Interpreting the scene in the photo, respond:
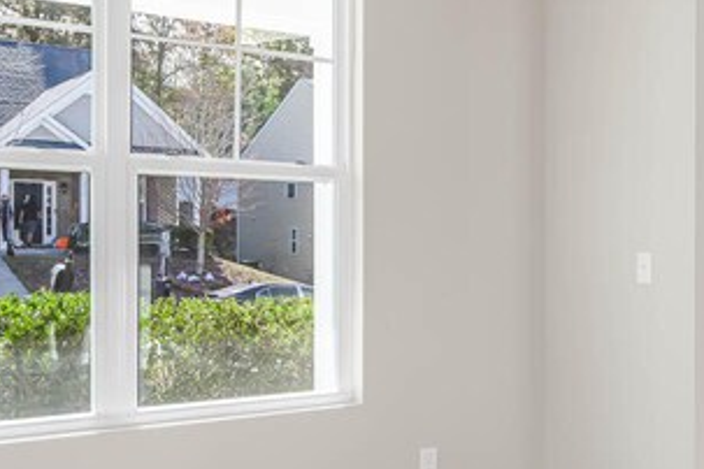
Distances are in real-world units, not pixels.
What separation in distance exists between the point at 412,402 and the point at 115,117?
1.56 meters

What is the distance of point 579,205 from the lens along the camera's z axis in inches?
169

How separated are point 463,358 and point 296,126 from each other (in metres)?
1.17

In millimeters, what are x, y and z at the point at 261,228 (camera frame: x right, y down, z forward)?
(-329, -19, 3885)

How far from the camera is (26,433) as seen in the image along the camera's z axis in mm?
3413

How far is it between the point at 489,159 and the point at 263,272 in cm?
110

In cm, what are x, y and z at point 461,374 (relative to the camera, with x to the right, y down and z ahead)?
(46, 59, 422)

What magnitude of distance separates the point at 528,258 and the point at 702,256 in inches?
35.0

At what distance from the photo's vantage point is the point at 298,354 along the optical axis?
3.97 metres

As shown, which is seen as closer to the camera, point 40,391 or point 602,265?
point 40,391

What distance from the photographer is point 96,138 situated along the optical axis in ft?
11.8

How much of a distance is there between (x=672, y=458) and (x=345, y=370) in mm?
1324

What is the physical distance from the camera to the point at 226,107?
3831mm

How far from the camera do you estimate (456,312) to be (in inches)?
166

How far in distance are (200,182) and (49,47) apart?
0.65m

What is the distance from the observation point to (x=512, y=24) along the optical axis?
4380mm

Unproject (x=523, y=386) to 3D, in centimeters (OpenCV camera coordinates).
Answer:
(75, 67, 439)

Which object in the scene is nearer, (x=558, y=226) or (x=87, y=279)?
(x=87, y=279)

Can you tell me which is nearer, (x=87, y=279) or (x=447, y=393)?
(x=87, y=279)

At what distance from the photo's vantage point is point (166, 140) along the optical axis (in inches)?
146

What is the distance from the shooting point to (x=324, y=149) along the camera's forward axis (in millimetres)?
4036
